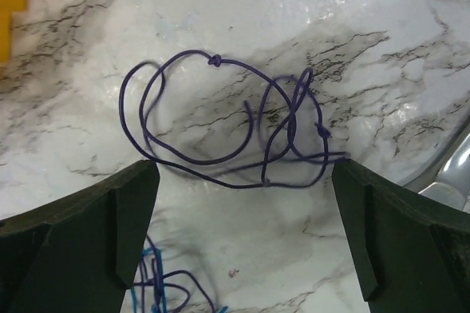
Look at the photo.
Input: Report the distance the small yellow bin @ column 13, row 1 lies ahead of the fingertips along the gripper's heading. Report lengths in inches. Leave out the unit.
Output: 2.6
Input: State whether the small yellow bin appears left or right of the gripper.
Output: left
